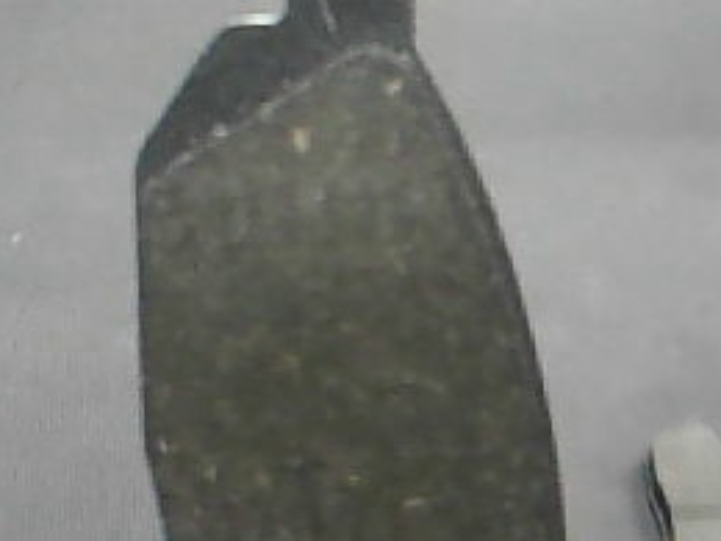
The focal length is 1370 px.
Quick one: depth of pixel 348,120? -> 5 inches
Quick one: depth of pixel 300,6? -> 5 inches
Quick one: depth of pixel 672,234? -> 26 inches
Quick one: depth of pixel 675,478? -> 19 inches
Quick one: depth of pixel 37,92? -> 32 inches
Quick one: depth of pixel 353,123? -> 5 inches
